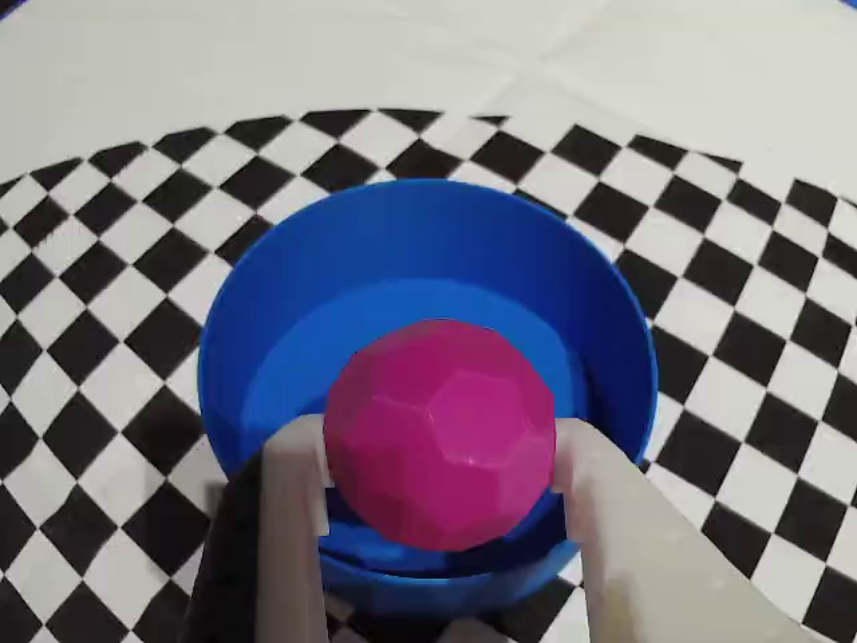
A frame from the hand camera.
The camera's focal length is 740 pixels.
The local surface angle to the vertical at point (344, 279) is 5 degrees.
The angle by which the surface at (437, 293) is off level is 3 degrees.
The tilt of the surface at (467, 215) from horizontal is 89 degrees.
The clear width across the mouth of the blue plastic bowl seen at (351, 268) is 9.7 cm.
